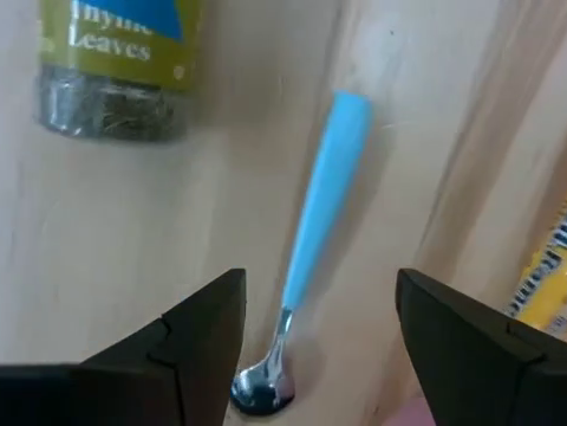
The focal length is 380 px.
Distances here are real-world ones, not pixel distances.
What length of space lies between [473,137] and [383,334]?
3.60 inches

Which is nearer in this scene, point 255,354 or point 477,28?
point 477,28

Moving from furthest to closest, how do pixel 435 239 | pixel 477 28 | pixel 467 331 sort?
1. pixel 435 239
2. pixel 477 28
3. pixel 467 331

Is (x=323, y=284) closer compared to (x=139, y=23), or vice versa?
(x=139, y=23)

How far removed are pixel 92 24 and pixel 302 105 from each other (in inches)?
2.88

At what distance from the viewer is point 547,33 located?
0.137 metres

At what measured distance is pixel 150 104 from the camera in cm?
10.5

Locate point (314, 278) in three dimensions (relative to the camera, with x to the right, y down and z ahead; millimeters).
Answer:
(13, 28, 162)

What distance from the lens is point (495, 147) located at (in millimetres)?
148

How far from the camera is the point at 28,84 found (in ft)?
0.457

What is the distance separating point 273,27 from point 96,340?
0.149 metres

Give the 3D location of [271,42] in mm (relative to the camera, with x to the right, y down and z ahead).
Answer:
(-4, -61, 136)

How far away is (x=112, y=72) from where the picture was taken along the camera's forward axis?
9.7 centimetres

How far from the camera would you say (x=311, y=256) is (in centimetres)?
15.2

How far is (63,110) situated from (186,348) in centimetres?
7.3

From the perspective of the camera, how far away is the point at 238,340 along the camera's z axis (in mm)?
93

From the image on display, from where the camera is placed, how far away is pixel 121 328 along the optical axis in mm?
168
